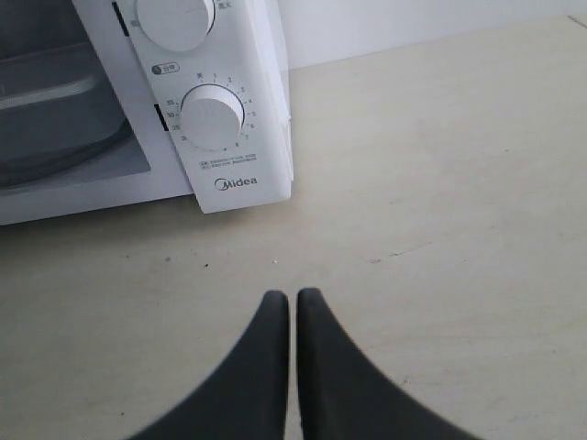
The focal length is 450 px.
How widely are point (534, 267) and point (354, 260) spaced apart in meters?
0.123

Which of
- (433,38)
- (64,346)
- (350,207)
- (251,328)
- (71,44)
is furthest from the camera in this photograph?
(433,38)

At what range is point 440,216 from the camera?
36.7cm

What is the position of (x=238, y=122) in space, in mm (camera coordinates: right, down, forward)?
(-38, -57, 327)

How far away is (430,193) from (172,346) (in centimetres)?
24.1

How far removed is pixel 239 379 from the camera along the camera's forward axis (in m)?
0.075

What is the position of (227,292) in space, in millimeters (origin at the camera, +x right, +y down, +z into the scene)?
(-49, 70, 346)

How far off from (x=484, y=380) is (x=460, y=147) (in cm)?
23.9

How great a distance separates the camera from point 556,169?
384mm

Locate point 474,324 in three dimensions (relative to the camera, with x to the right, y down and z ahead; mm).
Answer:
(115, 77, 287)

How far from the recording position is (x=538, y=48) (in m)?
0.560

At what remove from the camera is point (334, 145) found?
0.480 m

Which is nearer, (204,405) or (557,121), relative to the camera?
(204,405)

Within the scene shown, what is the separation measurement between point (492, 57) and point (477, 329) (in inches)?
15.99

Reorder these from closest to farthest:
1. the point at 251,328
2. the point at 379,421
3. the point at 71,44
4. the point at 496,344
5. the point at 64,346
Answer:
the point at 379,421 < the point at 251,328 < the point at 496,344 < the point at 64,346 < the point at 71,44

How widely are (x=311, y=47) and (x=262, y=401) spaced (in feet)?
2.037

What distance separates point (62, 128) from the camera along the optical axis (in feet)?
1.414

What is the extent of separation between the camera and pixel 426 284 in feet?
1.042

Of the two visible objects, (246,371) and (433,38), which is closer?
(246,371)

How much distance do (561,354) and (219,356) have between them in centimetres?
20.8

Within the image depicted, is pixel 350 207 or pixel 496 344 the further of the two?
pixel 350 207

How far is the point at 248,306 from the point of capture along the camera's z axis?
1.090 ft

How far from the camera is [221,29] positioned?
0.295m
